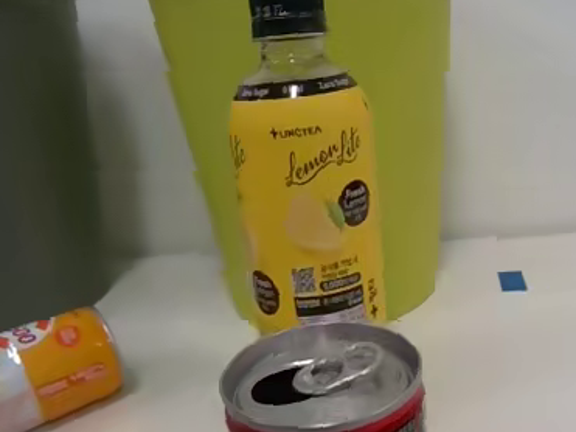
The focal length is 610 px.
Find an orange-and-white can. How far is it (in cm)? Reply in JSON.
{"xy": [48, 372], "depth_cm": 31.0}
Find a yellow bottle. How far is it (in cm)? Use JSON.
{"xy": [303, 195], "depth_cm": 24.9}
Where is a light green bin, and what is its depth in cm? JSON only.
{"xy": [390, 101], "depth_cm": 35.8}
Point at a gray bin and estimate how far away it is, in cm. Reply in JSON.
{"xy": [39, 163], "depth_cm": 41.7}
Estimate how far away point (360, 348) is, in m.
0.167
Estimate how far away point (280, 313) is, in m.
0.272
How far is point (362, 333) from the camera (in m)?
0.174
